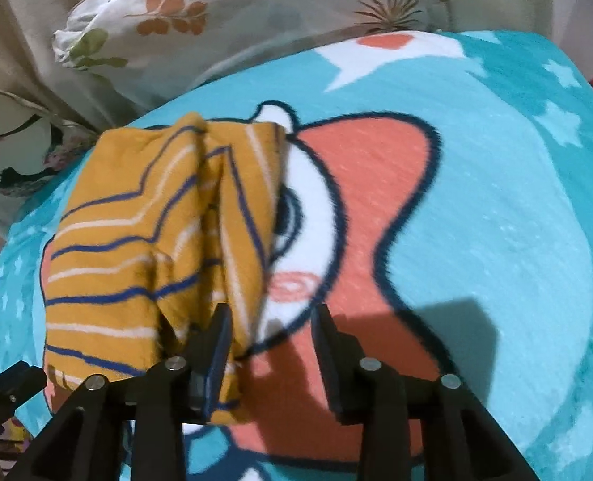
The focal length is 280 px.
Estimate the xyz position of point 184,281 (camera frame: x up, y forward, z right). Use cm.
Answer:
(-2.2, 13.6, -5.9)

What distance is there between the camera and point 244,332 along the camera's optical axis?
15.2cm

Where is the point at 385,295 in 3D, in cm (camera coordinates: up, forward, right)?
(-3.1, 15.0, 5.1)

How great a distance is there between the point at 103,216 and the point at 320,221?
0.161 m

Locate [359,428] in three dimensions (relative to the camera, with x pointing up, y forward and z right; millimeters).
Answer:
(-104, 125, 38)

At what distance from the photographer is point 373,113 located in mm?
198

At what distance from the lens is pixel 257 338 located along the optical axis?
6.44 inches

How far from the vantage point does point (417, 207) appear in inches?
6.36

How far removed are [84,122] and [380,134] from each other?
0.511 m

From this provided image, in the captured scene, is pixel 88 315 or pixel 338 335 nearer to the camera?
pixel 338 335

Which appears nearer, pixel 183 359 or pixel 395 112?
pixel 183 359

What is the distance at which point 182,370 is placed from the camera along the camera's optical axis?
0.070 m

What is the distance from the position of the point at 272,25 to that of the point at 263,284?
0.857ft

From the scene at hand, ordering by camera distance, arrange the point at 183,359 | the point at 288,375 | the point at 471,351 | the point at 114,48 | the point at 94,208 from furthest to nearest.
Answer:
the point at 114,48, the point at 94,208, the point at 288,375, the point at 471,351, the point at 183,359

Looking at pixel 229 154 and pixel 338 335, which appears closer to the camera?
pixel 338 335

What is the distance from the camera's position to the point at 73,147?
0.357 m

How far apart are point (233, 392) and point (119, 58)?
371mm

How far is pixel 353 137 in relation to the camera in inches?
7.74

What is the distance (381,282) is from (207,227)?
4.40 inches

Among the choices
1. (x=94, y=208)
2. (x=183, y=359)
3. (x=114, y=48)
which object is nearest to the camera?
(x=183, y=359)

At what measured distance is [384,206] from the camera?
170 millimetres

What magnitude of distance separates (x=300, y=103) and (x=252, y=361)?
0.215 meters

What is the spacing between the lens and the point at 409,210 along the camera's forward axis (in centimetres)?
16.3
